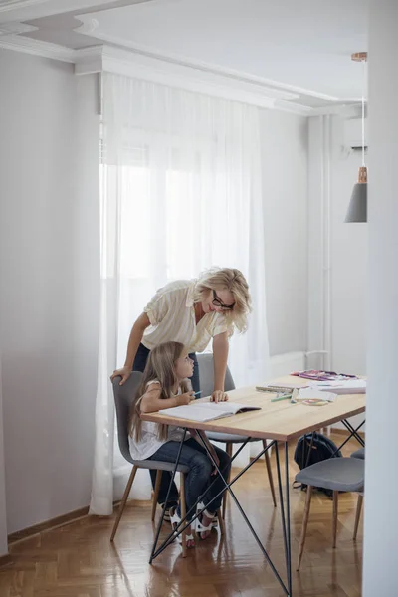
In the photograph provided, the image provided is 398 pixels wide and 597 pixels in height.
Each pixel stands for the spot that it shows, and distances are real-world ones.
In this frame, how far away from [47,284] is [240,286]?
110 centimetres

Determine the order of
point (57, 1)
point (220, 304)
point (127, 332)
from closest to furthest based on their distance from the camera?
point (57, 1) < point (220, 304) < point (127, 332)

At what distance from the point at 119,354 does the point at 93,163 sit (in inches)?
43.4

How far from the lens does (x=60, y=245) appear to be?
14.6 feet

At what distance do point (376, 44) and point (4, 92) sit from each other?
7.20ft

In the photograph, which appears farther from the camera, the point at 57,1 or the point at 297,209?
the point at 297,209

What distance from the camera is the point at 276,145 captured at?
625 cm

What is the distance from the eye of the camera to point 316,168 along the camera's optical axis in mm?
6539

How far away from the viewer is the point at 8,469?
4207 millimetres

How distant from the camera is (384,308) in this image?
103 inches

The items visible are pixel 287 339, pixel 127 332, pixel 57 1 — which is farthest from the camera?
pixel 287 339

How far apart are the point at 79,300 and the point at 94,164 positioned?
77cm

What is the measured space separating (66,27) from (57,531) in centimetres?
260

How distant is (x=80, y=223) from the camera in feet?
15.0

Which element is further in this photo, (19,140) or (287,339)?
(287,339)

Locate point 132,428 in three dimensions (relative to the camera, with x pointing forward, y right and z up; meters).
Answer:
(4.00, -0.32, -0.64)

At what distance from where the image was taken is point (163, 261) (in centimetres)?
488

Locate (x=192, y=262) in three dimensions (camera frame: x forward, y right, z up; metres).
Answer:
(5.14, -0.04, 0.23)

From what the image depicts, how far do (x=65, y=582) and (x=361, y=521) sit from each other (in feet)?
5.54

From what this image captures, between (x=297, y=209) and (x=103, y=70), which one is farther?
(x=297, y=209)

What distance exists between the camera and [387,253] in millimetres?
2588

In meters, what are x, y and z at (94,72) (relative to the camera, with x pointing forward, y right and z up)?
(4.46, -0.57, 1.24)

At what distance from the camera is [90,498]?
4.70 metres
